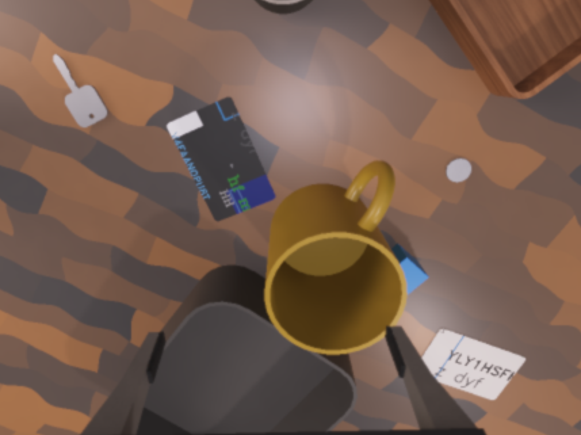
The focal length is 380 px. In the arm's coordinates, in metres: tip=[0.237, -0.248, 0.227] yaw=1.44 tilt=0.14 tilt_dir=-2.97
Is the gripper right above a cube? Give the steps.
Cube: pixel (409, 267)
Going straight down, the gripper lands at: (279, 201)
Gap right in the image: about 0.098 m
Gap up in the image: about -0.047 m
Image right, in the arm's axes = (cos(yaw), sin(yaw)) = (cos(1.44), sin(1.44)) = (0.130, 0.991)
Image up, in the arm's axes = (-sin(yaw), cos(yaw)) = (-0.991, 0.130)
Move = gap right * image right + gap up * image up = 0.098 * (0.130, 0.991) + (-0.047) * (-0.991, 0.130) = (0.059, 0.091) m
Goal = tip + move = (0.237, -0.248) + (0.059, 0.091) = (0.296, -0.157) m
Distance to move = sqrt(0.059^2 + 0.091^2) = 0.108 m
Lined up (within 0.02 m)? 0.108 >= 0.02, so no
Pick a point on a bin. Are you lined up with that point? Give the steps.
Bin: pixel (241, 367)
Going straight down, the gripper lands at: (279, 201)
Gap right in the image: about -0.039 m
Gap up in the image: about -0.163 m
Image right, in the arm's axes = (cos(yaw), sin(yaw)) = (cos(1.44), sin(1.44)) = (0.130, 0.991)
Image up, in the arm's axes = (-sin(yaw), cos(yaw)) = (-0.991, 0.130)
Move = gap right * image right + gap up * image up = -0.039 * (0.130, 0.991) + (-0.163) * (-0.991, 0.130) = (0.156, -0.060) m
Goal = tip + move = (0.237, -0.248) + (0.156, -0.060) = (0.393, -0.308) m
Distance to move = sqrt(0.156^2 + (-0.060)^2) = 0.167 m
Lined up (within 0.02 m)? 0.167 >= 0.02, so no
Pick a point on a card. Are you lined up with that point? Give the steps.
Card: pixel (222, 159)
Going straight down, the gripper lands at: (279, 201)
Gap right in the image: about -0.044 m
Gap up in the image: about 0.035 m
Image right, in the arm's axes = (cos(yaw), sin(yaw)) = (cos(1.44), sin(1.44)) = (0.130, 0.991)
Image up, in the arm's axes = (-sin(yaw), cos(yaw)) = (-0.991, 0.130)
Move = gap right * image right + gap up * image up = -0.044 * (0.130, 0.991) + 0.035 * (-0.991, 0.130) = (-0.040, -0.039) m
Goal = tip + move = (0.237, -0.248) + (-0.040, -0.039) = (0.197, -0.287) m
Distance to move = sqrt((-0.040)^2 + (-0.039)^2) = 0.056 m
Lined up (within 0.02 m)? 0.056 >= 0.02, so no
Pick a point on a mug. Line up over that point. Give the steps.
Mug: pixel (335, 273)
Going straight down, the gripper lands at: (279, 201)
Gap right in the image: about 0.045 m
Gap up in the image: about -0.063 m
Image right, in the arm's axes = (cos(yaw), sin(yaw)) = (cos(1.44), sin(1.44)) = (0.130, 0.991)
Image up, in the arm's axes = (-sin(yaw), cos(yaw)) = (-0.991, 0.130)
Move = gap right * image right + gap up * image up = 0.045 * (0.130, 0.991) + (-0.063) * (-0.991, 0.130) = (0.068, 0.036) m
Goal = tip + move = (0.237, -0.248) + (0.068, 0.036) = (0.305, -0.212) m
Distance to move = sqrt(0.068^2 + 0.036^2) = 0.077 m
Lined up to begin with (within 0.02 m)? 0.077 >= 0.02, so no
